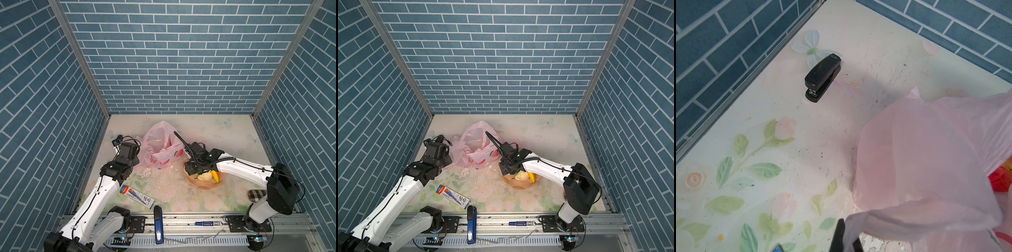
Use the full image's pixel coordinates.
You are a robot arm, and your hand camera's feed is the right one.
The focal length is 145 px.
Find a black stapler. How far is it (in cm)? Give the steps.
Location: (821, 76)
Endpoints: (806, 97), (836, 55)
Span in the image = √((836 − 806)² + (97 − 55)²) = 52 px
True span ≈ 10.7 cm
Depth = focal length × true span / span in the image = 145 × 10.7 / 52 = 29.8 cm
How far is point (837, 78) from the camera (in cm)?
33.9
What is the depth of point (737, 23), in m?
0.287
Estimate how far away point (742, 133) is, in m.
0.274
